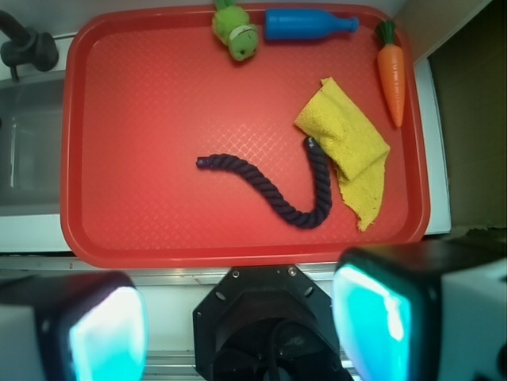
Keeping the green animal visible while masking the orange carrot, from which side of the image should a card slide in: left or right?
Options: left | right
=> right
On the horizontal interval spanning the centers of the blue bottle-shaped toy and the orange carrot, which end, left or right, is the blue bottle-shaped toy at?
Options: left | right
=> left
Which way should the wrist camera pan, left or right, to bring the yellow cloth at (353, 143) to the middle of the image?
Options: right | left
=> right
